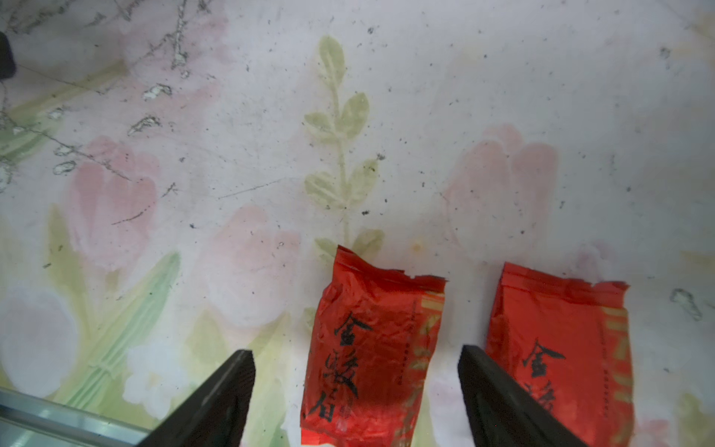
**Question:** I want to know how far the red packet near (378, 315) is from the camera. I need it in cm. No need to be exact.
**Answer:** 11

**Question:** How far must the end effector travel sideways and vertically to aim directly at the red packet near (378, 315) (cm)? No need to be exact.
**Answer:** 1 to the right and 0 up

